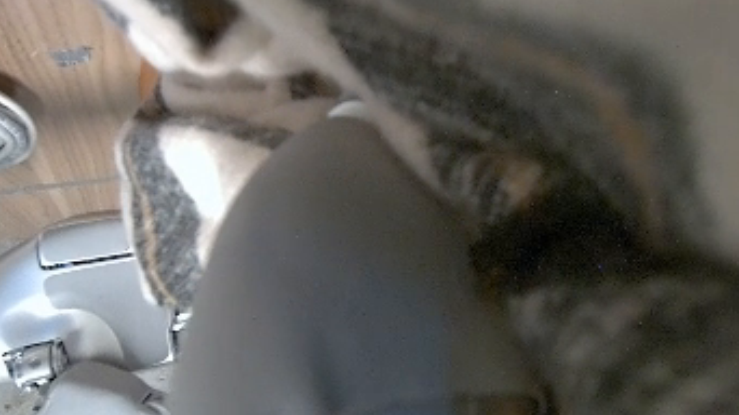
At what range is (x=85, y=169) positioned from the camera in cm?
47.5

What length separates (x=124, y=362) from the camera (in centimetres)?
30.0

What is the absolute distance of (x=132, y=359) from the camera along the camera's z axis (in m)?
0.30

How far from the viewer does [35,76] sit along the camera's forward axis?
0.30m

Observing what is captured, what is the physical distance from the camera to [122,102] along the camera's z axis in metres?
0.36

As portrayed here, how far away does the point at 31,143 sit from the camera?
34.2 centimetres
